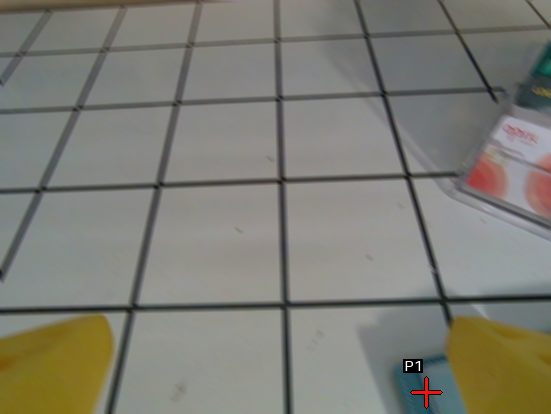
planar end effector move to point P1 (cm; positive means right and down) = +8.2, +9.9
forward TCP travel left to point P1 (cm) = 5.3
